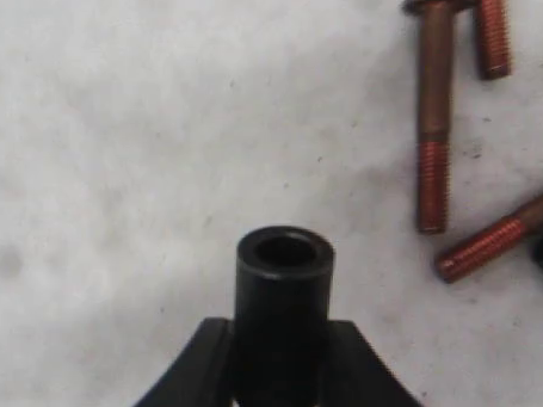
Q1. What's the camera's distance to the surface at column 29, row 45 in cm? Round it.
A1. 17 centimeters

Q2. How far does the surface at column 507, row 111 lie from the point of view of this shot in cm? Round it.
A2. 18 centimeters

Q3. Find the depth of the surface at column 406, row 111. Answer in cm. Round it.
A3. 18 centimeters

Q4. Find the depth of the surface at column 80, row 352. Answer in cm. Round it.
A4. 17 centimeters

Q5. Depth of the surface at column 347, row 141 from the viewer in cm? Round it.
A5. 18 centimeters

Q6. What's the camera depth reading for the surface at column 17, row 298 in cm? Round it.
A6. 17 centimeters

